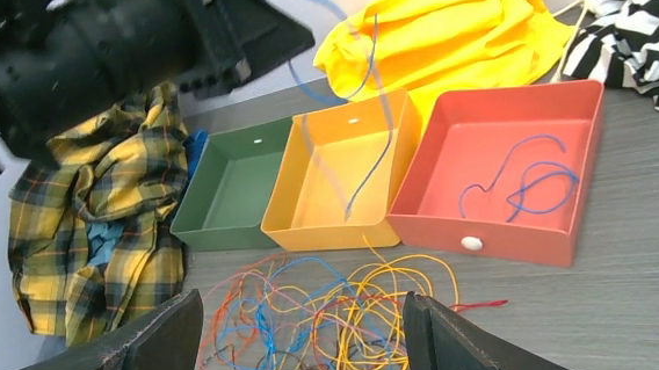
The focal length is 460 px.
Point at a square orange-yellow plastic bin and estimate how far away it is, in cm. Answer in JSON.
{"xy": [334, 146], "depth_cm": 69.7}
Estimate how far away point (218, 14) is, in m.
0.25
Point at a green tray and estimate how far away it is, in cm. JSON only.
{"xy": [225, 201], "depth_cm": 77.0}
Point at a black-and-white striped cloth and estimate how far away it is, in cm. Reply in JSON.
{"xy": [630, 48], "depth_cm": 48.5}
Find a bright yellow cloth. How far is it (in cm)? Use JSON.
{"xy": [455, 33], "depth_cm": 56.2}
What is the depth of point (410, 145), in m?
0.58
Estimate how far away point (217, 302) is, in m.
0.66
